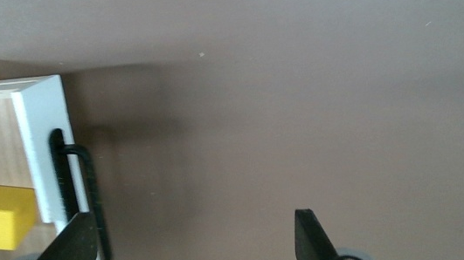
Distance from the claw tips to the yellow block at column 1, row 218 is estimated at 326 millimeters.
